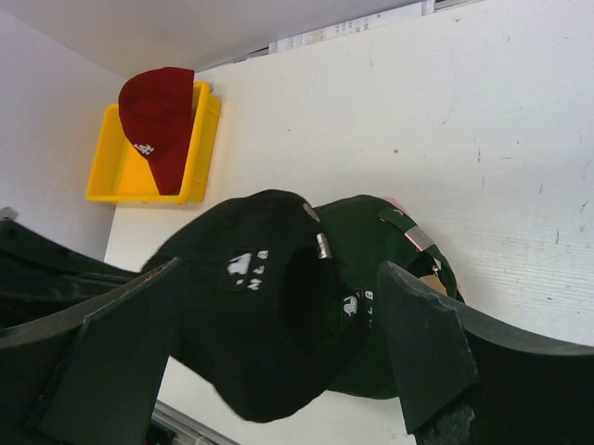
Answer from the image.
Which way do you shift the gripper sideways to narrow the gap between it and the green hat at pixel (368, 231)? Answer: right
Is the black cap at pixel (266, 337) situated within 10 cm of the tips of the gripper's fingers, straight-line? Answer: Yes
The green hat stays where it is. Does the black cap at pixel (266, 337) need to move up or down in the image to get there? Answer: up
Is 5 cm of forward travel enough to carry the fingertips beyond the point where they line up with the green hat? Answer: No
